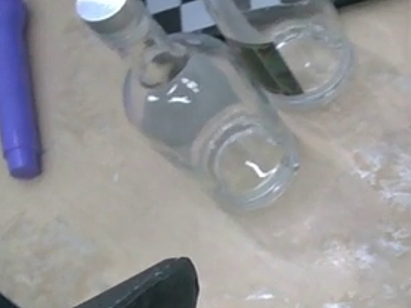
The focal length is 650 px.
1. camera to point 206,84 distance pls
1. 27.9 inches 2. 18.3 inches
2. 18.3 inches
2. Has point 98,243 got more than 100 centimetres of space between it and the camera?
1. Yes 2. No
2. No
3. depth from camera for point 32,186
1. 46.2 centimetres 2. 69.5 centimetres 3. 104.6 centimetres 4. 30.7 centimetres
2. 69.5 centimetres
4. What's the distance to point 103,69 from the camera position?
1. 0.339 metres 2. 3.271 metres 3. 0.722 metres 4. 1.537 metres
3. 0.722 metres
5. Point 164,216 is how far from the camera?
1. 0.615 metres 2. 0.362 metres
1. 0.615 metres
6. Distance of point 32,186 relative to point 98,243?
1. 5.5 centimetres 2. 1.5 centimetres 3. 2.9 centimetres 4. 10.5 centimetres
4. 10.5 centimetres
